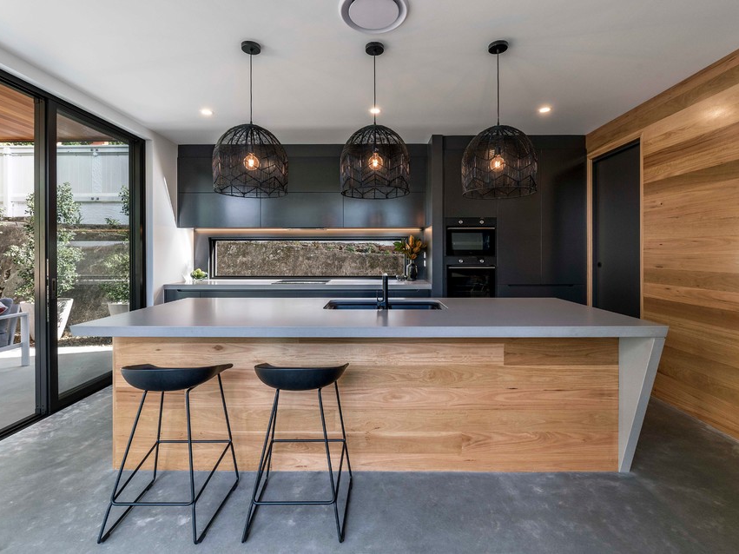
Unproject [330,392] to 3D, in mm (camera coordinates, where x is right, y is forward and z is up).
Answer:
(-216, 2069, -636)

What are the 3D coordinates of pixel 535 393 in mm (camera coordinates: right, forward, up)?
(895, 2052, -630)

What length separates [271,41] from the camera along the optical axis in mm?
2278

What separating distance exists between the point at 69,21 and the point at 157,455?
245cm

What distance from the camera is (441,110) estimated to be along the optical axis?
3.34 meters

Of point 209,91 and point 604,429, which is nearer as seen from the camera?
point 604,429

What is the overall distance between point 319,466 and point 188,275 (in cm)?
329

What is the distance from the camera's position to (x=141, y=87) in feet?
9.43

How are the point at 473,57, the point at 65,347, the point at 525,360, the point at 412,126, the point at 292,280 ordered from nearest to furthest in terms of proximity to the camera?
the point at 525,360, the point at 473,57, the point at 65,347, the point at 412,126, the point at 292,280

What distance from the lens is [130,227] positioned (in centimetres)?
375

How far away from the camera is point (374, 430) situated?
207 centimetres

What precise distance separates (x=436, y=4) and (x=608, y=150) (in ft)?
8.51

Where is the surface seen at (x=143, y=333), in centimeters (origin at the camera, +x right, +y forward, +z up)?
(-104, 172, -26)

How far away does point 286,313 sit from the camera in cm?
211

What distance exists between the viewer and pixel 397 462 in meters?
2.08

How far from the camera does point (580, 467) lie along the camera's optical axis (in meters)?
2.08

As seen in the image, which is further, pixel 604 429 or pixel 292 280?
pixel 292 280

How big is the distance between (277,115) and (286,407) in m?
2.58

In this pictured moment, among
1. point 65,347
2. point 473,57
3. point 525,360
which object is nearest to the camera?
point 525,360

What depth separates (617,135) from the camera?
11.6ft

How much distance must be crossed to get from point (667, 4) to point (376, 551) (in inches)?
118

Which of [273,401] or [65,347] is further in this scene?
[65,347]

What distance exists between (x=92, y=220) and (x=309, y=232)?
2.19 m
